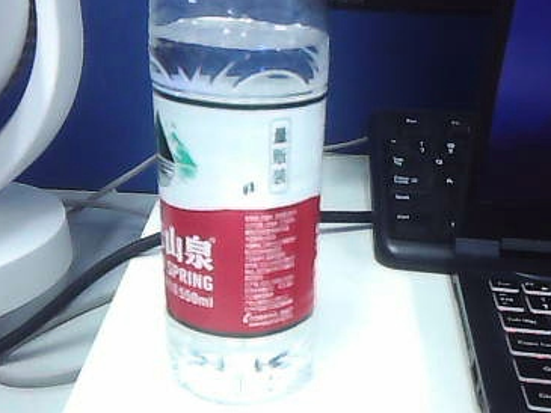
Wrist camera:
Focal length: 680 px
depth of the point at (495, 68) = 33.2 cm
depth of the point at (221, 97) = 22.8 cm
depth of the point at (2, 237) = 42.4 cm
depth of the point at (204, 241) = 24.9 cm
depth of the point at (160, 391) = 28.3 cm
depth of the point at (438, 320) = 33.9 cm
